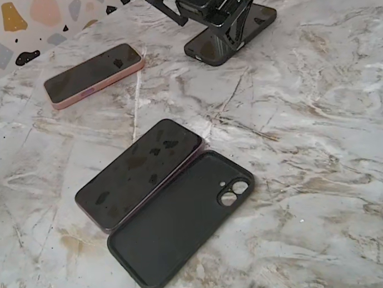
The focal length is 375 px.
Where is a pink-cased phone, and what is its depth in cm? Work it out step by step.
Position in the image: (93, 74)
Opposite edges: (48, 97), (138, 53)
Apparent size = √((138 − 48)² + (97 − 53)²) = 100 px
Real size ≈ 14.6 cm
Depth = focal length × real size / apparent size = 375 × 14.6 / 100 = 54.8 cm
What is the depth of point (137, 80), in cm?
54.8
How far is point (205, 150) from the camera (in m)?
0.419
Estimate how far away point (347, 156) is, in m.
0.387
